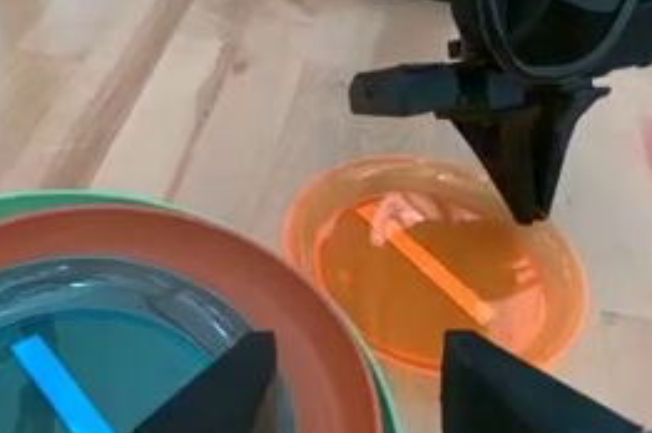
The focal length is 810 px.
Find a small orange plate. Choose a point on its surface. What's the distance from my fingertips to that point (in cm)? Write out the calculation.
Where the fingertips would meet: pixel (356, 361), depth ≈ 10.9 cm
Small orange plate: pixel (409, 242), depth ≈ 43.7 cm
Ahead = object depth − fingertip depth = 43.7 − 10.9 = 32.8 cm
Right of the fingertips ≈ 6.1 cm
Down from the fingertips ≈ -0.8 cm
Total distance = √(ahead² + right² + down²) = √(32.8² + 6.1² + (-0.8)²) = 33.4 cm
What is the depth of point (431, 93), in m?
0.380
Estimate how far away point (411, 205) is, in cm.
45.9
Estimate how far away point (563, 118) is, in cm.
41.8
